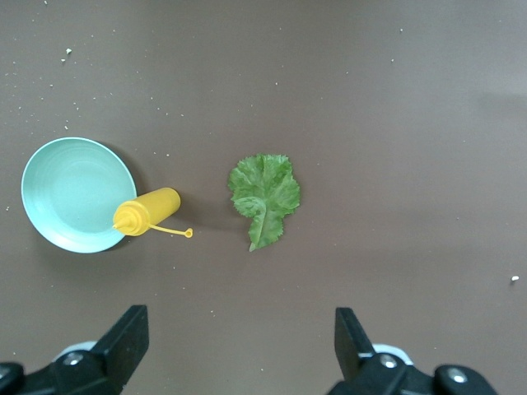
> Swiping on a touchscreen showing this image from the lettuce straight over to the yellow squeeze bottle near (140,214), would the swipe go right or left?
Left
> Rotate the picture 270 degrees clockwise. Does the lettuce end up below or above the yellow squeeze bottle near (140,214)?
Above
